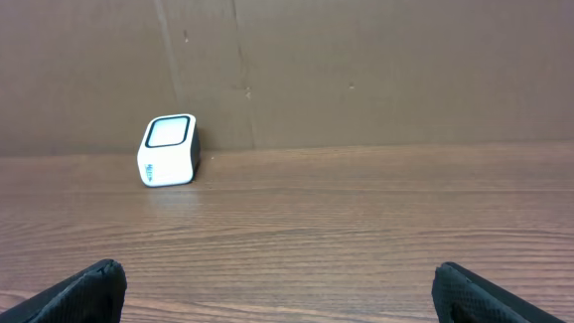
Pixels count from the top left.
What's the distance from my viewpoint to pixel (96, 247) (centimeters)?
About 41.0 centimeters.

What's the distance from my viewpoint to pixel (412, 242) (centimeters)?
About 36.6 centimeters.

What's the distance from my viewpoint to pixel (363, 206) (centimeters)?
About 43.7 centimeters.

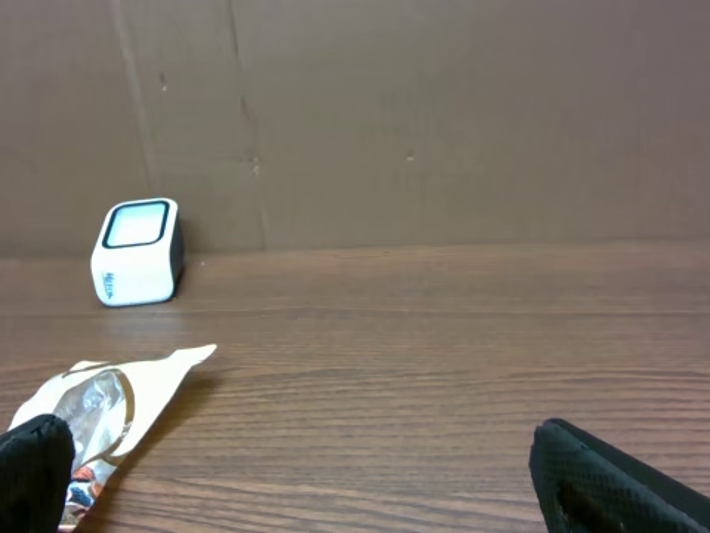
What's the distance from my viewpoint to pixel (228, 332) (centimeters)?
About 46.4 centimeters.

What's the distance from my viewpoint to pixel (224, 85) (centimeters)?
About 55.6 centimeters.

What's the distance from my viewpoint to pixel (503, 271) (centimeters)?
About 54.7 centimeters.

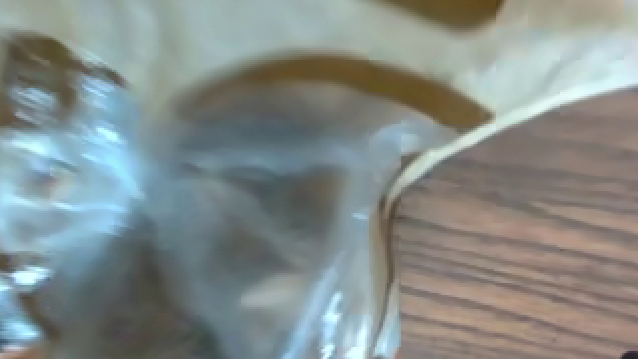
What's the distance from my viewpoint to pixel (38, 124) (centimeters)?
About 14.2 centimeters.

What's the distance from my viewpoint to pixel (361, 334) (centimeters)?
About 14.4 centimeters.

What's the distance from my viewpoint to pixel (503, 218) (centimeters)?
About 17.6 centimeters.

